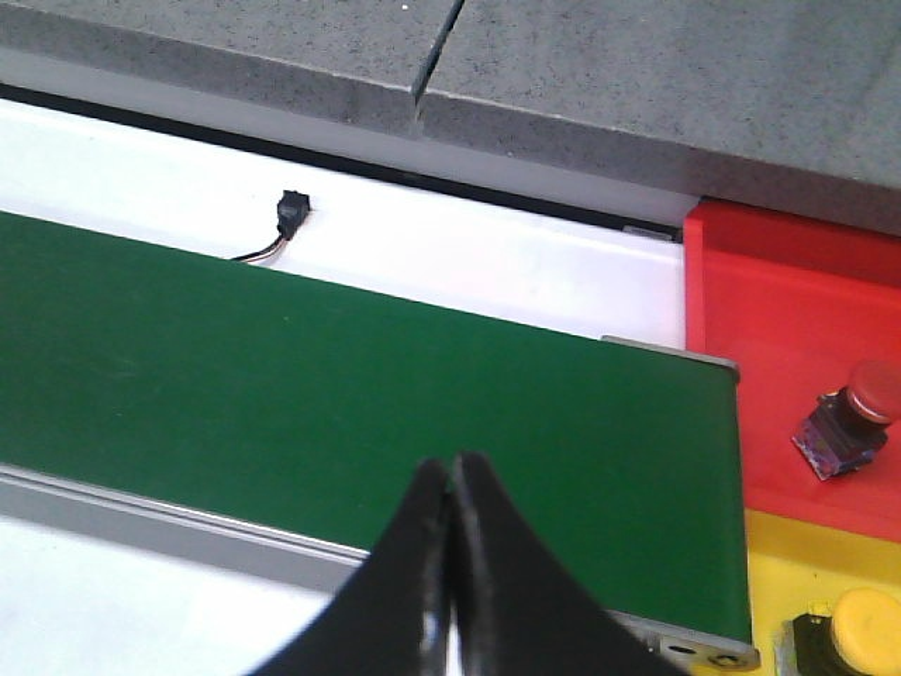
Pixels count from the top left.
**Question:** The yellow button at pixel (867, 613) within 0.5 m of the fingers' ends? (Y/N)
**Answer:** Y

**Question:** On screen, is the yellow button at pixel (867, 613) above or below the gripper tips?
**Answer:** below

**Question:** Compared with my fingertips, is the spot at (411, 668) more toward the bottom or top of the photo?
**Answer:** bottom

